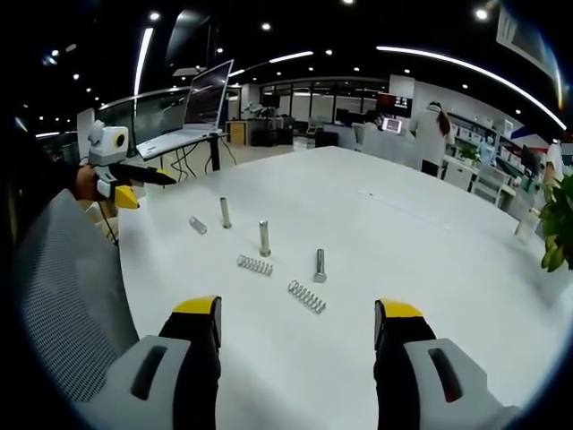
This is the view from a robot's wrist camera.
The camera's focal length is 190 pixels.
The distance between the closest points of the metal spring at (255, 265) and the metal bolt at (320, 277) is 58 mm.
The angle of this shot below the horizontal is 31 deg.
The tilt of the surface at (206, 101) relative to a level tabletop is 77 deg.
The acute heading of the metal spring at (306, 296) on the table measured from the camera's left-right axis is 48 deg.
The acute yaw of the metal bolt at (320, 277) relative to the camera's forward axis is 2 deg.
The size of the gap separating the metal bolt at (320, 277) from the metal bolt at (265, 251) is 71 mm.
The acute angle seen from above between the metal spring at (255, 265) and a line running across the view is 17 deg.
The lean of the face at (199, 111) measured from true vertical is 13 deg.
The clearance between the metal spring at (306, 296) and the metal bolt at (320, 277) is 17 mm.
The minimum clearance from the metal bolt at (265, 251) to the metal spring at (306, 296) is 61 mm.
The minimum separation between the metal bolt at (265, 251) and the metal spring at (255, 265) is 16 mm.
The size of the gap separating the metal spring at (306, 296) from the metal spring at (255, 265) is 32 mm.
